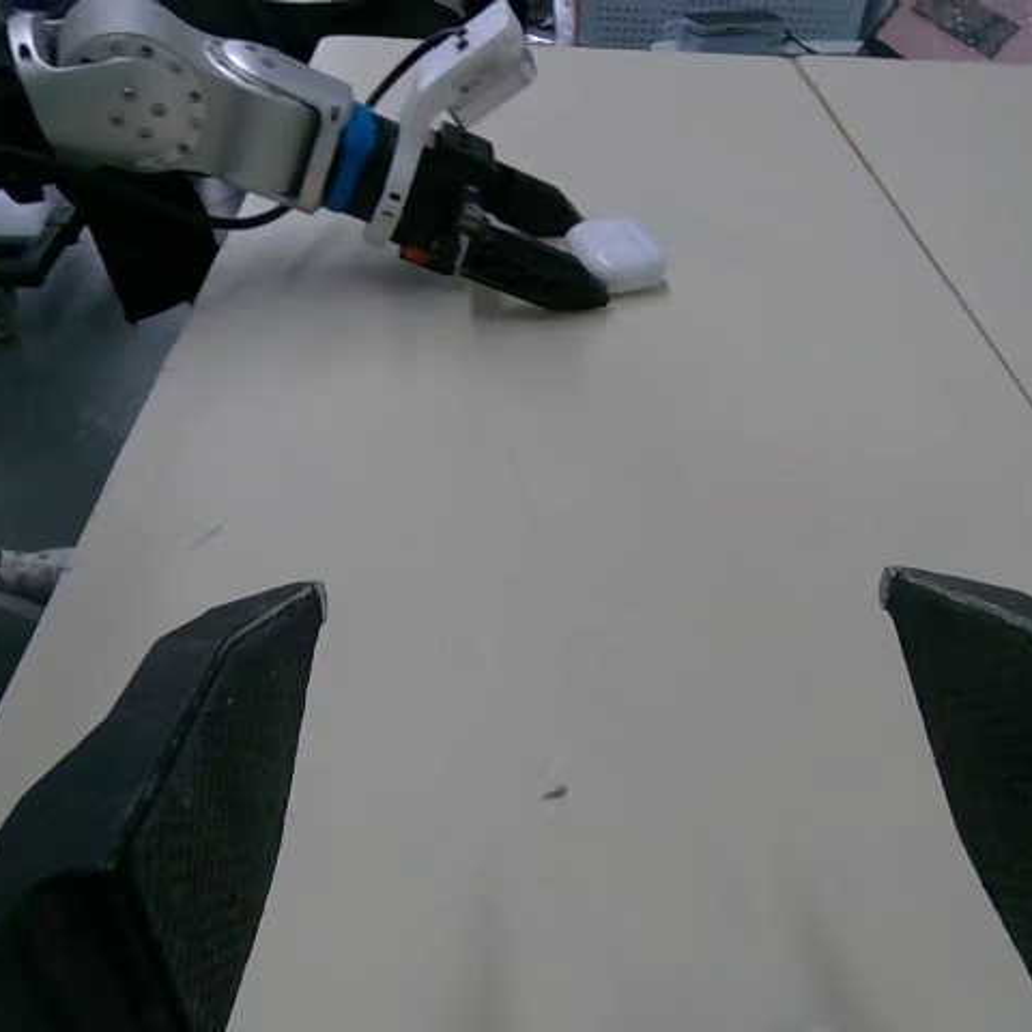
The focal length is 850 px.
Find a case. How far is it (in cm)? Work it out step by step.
Position in the image: (620, 252)
Opposite edges: (587, 220), (651, 288)
Size in the image = √((651 - 587)² + (288 - 220)²) = 93 px
Real size ≈ 5.1 cm
Distance = focal length · real size / size in the image = 850 · 5.1 / 93 = 46.6 cm
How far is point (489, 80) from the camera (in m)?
0.37
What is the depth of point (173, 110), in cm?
34.5
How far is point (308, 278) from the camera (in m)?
0.43
